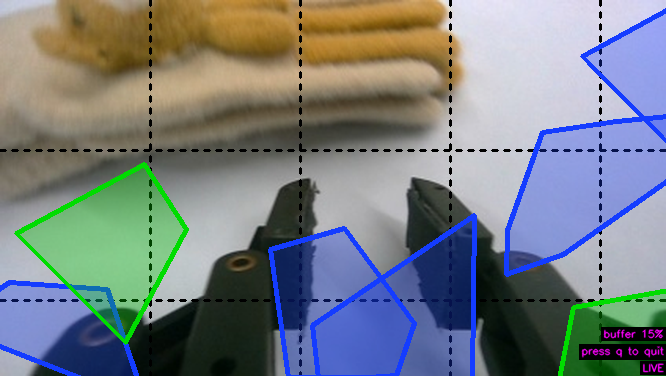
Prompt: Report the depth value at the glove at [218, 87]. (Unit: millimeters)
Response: ~113 millimetres

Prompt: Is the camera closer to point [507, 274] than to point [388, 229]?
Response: yes

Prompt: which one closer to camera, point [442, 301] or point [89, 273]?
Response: point [442, 301]

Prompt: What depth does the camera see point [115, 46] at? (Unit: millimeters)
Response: ~116 millimetres

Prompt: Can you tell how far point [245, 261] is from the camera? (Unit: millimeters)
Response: ~68 millimetres

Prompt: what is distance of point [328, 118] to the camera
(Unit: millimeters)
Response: ~130 millimetres

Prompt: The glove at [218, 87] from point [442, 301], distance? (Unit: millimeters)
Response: ~93 millimetres

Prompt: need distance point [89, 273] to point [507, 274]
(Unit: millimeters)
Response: ~131 millimetres

